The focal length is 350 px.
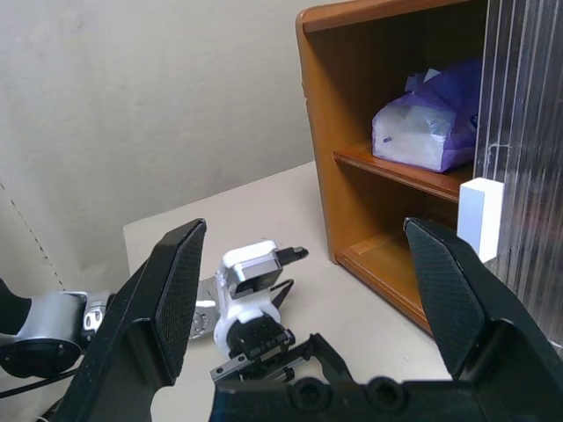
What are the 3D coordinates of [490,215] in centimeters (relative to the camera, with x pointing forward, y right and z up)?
(21.5, 13.4, -0.4)

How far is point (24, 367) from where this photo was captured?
1.049 feet

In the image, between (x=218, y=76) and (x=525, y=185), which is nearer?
(x=525, y=185)

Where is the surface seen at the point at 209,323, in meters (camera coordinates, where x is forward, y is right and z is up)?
(0.358, -0.070, -0.118)

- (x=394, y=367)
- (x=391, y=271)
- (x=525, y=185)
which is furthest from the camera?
(x=391, y=271)

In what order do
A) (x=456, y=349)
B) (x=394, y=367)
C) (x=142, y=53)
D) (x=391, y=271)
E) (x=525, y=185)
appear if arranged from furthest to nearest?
(x=142, y=53) > (x=391, y=271) > (x=394, y=367) > (x=525, y=185) > (x=456, y=349)

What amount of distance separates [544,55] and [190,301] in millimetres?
203

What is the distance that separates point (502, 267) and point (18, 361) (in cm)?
41.3

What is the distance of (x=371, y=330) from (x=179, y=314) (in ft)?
1.01

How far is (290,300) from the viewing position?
408 mm

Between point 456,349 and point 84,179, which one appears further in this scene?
point 84,179

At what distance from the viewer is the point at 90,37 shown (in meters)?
0.72

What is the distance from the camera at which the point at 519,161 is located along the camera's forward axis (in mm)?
199

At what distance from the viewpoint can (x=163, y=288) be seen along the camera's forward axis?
0.07 m

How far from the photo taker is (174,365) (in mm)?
76

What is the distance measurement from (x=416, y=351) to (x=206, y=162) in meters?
0.71

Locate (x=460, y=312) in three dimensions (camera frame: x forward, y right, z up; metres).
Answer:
(0.075, 0.040, -0.023)

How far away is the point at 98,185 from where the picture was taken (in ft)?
2.70

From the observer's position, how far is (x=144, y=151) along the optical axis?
32.99 inches

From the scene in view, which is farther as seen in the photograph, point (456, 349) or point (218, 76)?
point (218, 76)

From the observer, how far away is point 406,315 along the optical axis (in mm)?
351

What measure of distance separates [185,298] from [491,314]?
2.65 inches

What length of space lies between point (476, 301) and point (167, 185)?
0.88 meters
